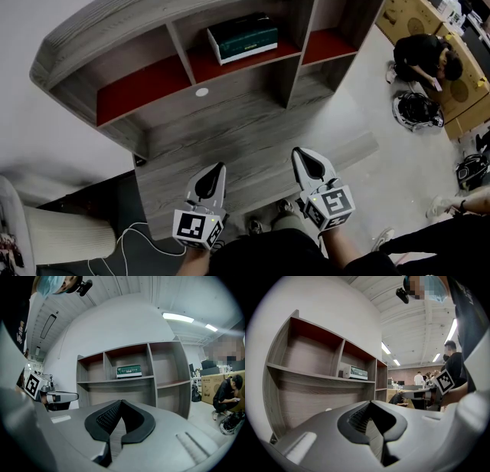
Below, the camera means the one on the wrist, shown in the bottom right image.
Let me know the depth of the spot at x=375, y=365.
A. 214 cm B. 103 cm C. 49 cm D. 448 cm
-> C
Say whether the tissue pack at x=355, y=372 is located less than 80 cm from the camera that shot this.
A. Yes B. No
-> A
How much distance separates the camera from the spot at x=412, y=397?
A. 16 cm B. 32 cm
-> A
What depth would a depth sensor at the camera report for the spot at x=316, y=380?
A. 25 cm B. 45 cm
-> A
